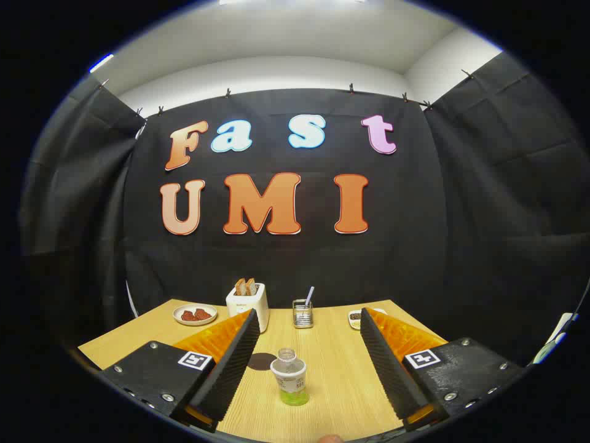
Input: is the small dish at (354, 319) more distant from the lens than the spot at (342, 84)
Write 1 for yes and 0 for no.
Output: 0
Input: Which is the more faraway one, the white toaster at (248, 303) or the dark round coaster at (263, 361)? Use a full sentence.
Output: For the white toaster at (248, 303) versus the dark round coaster at (263, 361), the deeper object is the white toaster.
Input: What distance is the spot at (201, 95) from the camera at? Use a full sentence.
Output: The distance between the lens and the spot at (201, 95) is 109.4 cm.
